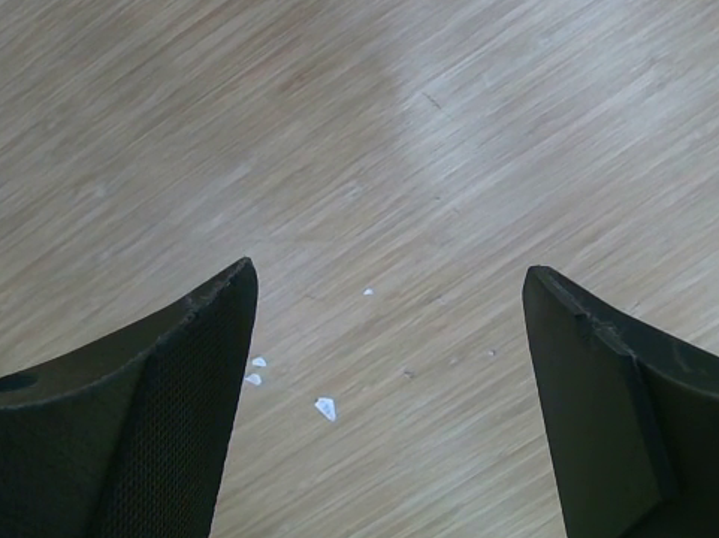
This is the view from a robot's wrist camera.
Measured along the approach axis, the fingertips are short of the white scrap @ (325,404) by 3.4 centimetres.
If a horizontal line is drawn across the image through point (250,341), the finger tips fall above it.
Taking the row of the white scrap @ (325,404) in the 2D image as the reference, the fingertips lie above it.
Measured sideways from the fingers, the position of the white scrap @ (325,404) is 4.0 centimetres left.
